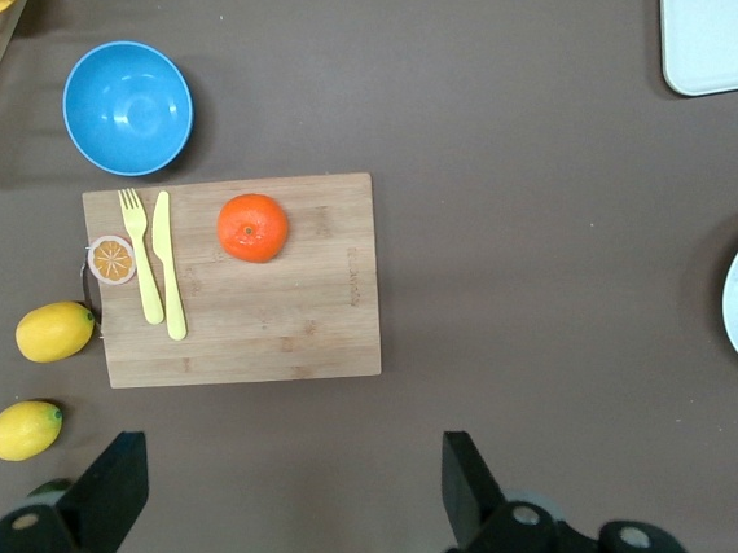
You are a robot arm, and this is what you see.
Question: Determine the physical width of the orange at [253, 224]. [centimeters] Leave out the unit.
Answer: 7.3

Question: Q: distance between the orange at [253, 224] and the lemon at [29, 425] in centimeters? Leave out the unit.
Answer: 36.3

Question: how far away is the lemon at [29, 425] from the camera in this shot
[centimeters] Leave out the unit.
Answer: 58.1

